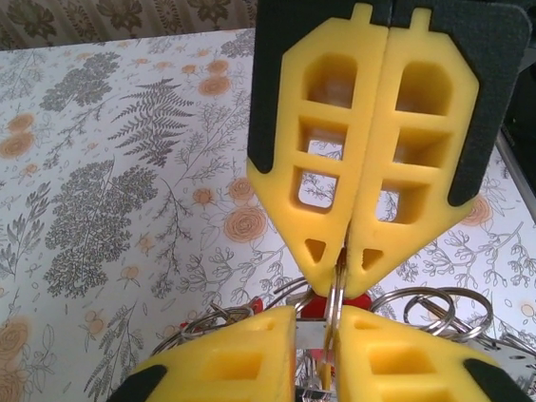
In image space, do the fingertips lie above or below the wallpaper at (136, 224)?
Below.

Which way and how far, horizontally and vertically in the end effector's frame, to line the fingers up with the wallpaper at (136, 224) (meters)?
Left by 0.163 m, down by 0.111 m.

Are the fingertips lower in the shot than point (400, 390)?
No.

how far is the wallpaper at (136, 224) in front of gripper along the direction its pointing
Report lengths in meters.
0.226 m.

